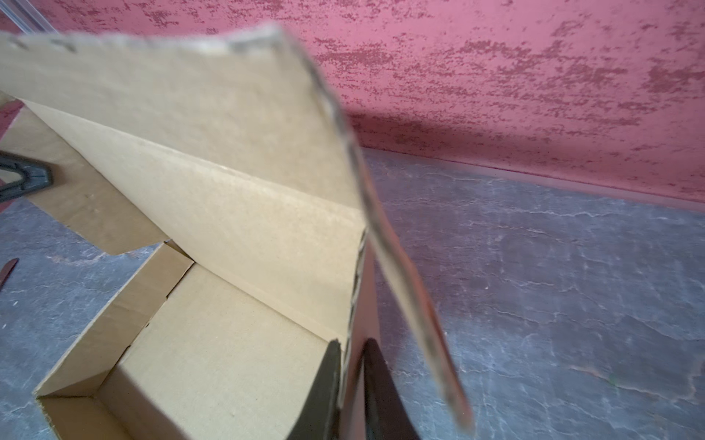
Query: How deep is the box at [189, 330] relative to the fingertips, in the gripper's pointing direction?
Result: 5.0in
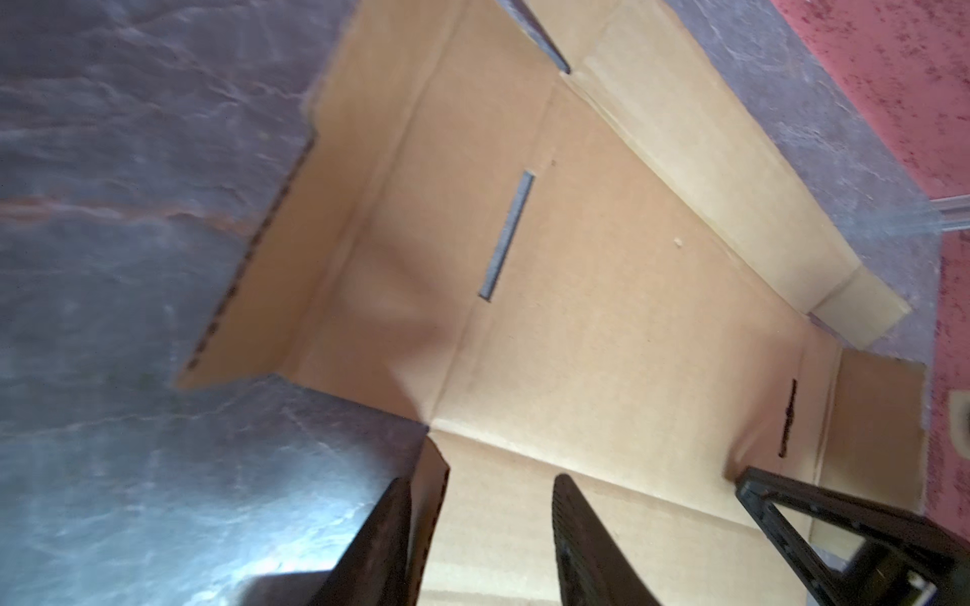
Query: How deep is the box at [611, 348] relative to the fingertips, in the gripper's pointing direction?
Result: 3.3in
